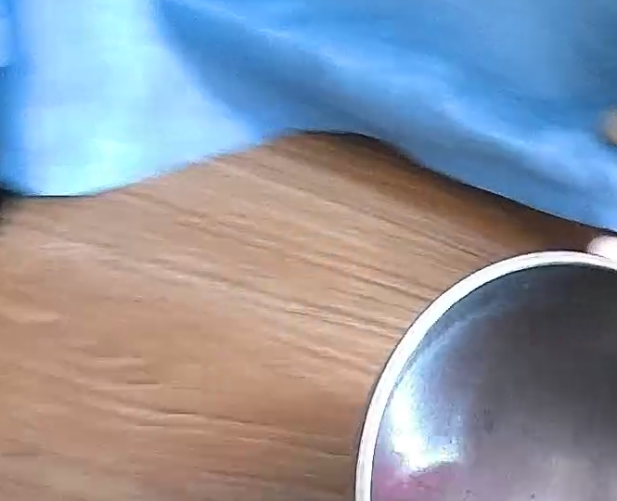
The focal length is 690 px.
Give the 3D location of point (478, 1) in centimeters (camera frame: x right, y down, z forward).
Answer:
(8.9, -14.3, 36.8)

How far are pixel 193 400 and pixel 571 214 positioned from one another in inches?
8.92

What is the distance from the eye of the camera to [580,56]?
1.262 feet

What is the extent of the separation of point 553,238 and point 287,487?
25.1 centimetres

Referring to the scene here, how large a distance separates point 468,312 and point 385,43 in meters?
0.229

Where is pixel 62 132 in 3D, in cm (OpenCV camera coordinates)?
(-9.6, -5.0, 26.1)

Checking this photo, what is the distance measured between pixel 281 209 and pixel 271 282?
0.052 metres

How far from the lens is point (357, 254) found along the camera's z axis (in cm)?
33.8

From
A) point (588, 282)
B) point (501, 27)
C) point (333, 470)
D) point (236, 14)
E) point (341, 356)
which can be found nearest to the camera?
point (588, 282)

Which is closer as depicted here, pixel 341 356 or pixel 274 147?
pixel 341 356

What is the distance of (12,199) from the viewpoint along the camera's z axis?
28.8cm

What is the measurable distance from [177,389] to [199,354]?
1.9cm

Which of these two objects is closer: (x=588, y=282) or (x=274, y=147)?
(x=588, y=282)

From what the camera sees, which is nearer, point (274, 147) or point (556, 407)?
point (556, 407)

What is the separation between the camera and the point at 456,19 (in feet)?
1.213

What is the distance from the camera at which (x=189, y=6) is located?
0.320 meters

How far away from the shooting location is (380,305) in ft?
1.042

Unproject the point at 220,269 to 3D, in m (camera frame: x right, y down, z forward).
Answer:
(-0.038, 0.007, 0.299)

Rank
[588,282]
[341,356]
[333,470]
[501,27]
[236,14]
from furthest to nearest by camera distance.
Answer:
[501,27] > [236,14] > [341,356] > [333,470] > [588,282]

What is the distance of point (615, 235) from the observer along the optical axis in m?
0.381

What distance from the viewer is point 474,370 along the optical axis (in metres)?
0.166

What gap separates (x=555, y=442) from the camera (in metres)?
0.174

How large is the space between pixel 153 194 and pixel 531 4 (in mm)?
232
